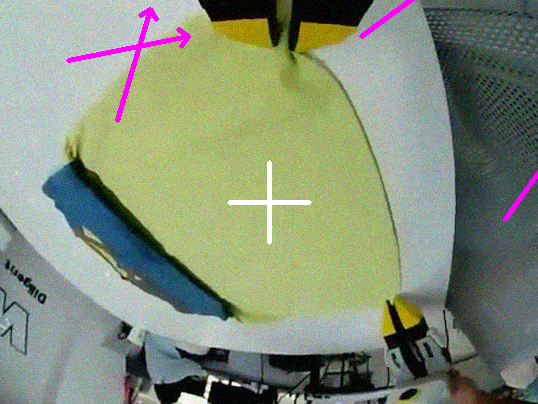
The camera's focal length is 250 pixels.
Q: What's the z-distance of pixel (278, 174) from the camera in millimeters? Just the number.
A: 172
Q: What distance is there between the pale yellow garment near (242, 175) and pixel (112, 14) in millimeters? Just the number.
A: 149
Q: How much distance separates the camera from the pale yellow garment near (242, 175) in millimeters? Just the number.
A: 178
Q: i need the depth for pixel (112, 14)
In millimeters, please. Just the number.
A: 104
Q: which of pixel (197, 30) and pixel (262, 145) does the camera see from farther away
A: pixel (262, 145)
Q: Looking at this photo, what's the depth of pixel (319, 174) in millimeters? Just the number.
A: 165
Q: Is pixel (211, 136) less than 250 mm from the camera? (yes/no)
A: yes
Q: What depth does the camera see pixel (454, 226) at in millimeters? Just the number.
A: 182
